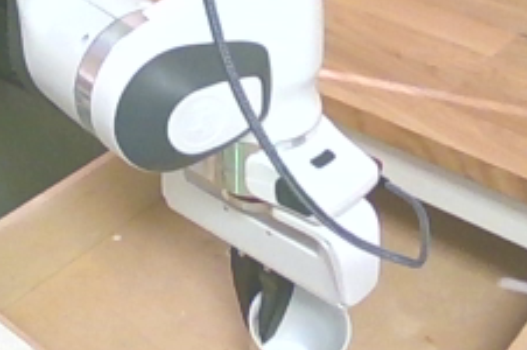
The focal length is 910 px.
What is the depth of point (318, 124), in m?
0.65
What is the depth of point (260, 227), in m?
0.68
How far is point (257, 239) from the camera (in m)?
0.69
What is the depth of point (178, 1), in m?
0.56
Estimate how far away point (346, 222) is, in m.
0.62
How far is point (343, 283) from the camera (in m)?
0.64
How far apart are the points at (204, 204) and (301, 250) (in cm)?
10.2
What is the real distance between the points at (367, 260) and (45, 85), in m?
0.25
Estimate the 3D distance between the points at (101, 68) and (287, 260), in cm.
22.0
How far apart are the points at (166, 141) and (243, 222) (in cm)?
17.7
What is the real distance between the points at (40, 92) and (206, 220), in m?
0.19
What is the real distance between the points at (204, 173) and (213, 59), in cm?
19.0
